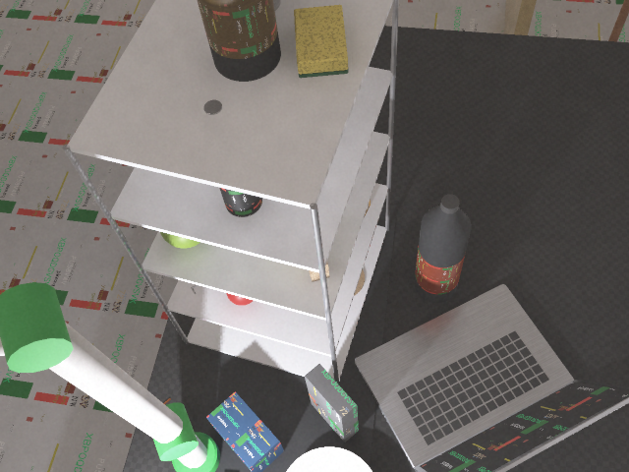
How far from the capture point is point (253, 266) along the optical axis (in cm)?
111.4

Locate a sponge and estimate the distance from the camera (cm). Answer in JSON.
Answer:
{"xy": [320, 41], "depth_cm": 87.3}

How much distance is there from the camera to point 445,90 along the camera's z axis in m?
1.694

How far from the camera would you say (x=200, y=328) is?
4.638 feet

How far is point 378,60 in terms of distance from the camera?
175.9 centimetres

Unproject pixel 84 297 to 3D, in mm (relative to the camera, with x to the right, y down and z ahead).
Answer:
(-737, 196, 2232)

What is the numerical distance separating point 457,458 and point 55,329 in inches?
29.68

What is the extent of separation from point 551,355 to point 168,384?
0.743m

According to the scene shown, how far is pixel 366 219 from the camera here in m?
1.329

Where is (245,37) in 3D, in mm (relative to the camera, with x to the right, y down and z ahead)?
(-82, -234, 823)

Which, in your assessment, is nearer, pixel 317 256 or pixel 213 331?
pixel 317 256

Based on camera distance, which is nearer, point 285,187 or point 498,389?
point 285,187

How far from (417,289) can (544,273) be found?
0.266 meters

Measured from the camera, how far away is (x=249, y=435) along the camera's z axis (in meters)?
1.228

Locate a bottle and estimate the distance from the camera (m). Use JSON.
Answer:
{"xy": [441, 250], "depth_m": 1.229}

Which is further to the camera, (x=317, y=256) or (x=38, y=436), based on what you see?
(x=38, y=436)

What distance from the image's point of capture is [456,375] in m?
1.324

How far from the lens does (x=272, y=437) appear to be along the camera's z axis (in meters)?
1.223

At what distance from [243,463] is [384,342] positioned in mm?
355
